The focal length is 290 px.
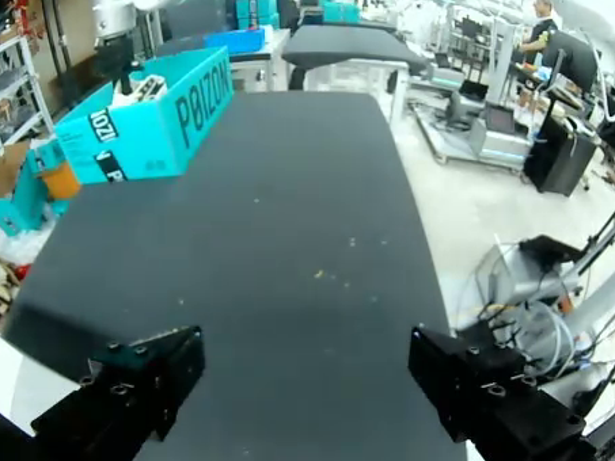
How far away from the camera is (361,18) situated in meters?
2.33

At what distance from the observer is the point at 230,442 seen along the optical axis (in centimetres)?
21.3

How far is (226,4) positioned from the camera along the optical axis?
1.31m

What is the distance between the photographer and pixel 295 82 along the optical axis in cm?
129.0

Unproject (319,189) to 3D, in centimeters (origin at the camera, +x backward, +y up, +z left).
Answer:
(-45.5, 6.6, -2.0)

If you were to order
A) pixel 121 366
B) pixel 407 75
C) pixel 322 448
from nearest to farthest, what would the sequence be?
pixel 121 366
pixel 322 448
pixel 407 75

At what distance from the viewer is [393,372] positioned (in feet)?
0.86

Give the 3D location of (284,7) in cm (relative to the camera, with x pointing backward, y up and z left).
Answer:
(-315.5, 316.2, 31.8)

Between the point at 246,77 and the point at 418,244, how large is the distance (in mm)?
1730

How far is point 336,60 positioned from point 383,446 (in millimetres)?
1379

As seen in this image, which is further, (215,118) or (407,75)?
(407,75)

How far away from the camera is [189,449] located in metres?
0.20

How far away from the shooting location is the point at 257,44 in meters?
1.25

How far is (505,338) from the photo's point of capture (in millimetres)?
815

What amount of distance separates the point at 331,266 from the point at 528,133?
2.17 m

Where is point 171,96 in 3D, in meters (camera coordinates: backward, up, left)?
(-0.412, 0.228, 0.230)

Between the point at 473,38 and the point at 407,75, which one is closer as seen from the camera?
the point at 407,75

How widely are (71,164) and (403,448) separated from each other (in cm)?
73.0

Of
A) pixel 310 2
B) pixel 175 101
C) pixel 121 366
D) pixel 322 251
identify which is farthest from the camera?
pixel 310 2

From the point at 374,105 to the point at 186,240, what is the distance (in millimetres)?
580

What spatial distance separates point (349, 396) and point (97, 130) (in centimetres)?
56.7

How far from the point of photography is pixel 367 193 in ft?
1.47

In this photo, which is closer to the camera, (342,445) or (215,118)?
(342,445)
